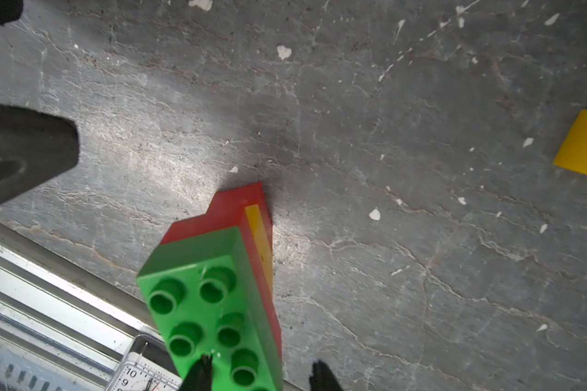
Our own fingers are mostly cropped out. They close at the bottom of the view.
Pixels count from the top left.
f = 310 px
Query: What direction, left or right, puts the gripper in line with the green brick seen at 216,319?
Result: left
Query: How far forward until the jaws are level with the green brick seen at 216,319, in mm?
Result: 13
